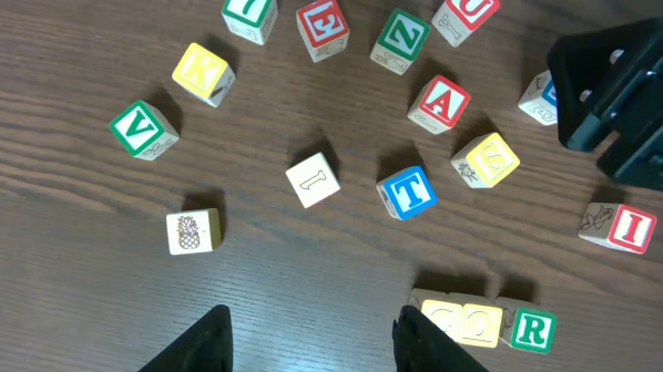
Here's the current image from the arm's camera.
Input: When passing the yellow-faced cube @ x=203, y=73 over to the red-lettered cube @ x=322, y=21, does the object travel rightward in the photo?
Output: yes
Input: Suppose an object were set at the exact midpoint of the yellow-faced cube @ x=203, y=73 and the red-lettered cube @ x=322, y=21. Would it show up right of the yellow-faced cube @ x=203, y=73 in the image?
Output: yes
Input: If the image were displayed upside down on a monitor, which of the blue-lettered cube @ x=405, y=189 or the red-lettered cube @ x=322, y=21 would a viewer see further down the screen?
Output: the red-lettered cube
